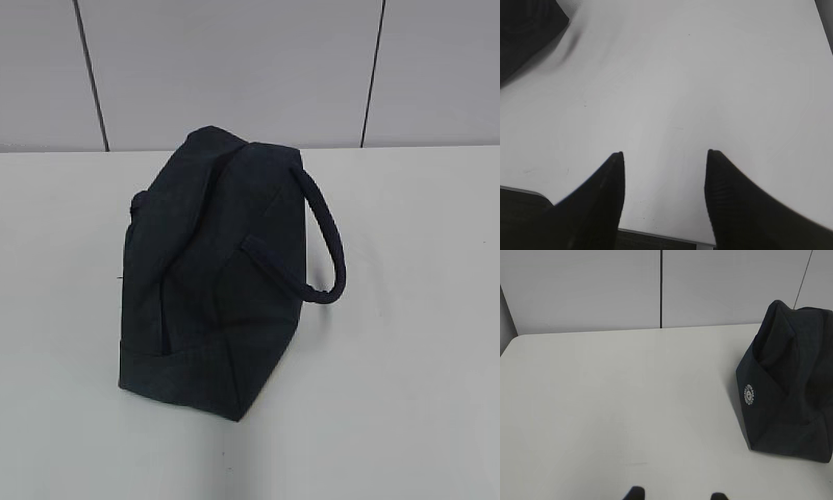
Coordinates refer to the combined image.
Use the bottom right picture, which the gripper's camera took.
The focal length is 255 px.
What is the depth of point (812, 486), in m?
0.36
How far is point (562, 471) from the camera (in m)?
0.37
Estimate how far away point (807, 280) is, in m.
0.70
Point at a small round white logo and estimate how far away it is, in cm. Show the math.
Location: (749, 395)
Opposite edges: (748, 384), (748, 404)
Size in the image = 404 - 384 = 20 px
Actual size ≈ 3.3 cm
Depth = focal length × actual size / size in the image = 255 × 3.3 / 20 = 42.1 cm
